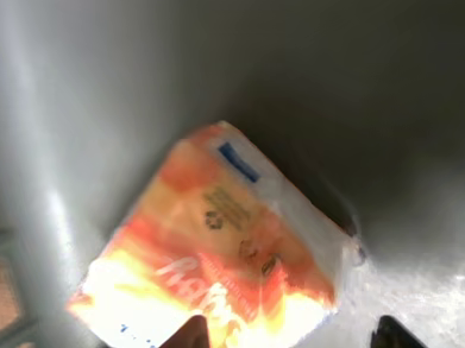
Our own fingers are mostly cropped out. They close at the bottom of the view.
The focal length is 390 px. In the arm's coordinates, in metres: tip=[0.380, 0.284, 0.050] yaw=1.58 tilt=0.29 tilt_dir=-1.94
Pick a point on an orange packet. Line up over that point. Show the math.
Orange packet: at (220, 254)
Going straight down, the gripper lands at: (284, 337)
Offset right in the picture ≈ -0.016 m
Offset up in the picture ≈ 0.020 m
Picture right, in the arm's axes = (cos(yaw), sin(yaw)) = (cos(1.58), sin(1.58)) = (-0.009, 1.000)
Picture up, in the arm's axes = (-sin(yaw), cos(yaw)) = (-1.000, -0.009)
Move = offset right · picture right + offset up · picture up = -0.016 · (-0.009, 1.000) + 0.020 · (-1.000, -0.009) = (-0.020, -0.016) m
New position = tip + move = (0.380, 0.284) + (-0.020, -0.016) = (0.360, 0.268) m
Length of the move = √((-0.020)² + (-0.016)²) = 0.026 m
Already lined up (within 0.02 m)? 0.026 ≥ 0.02, so no
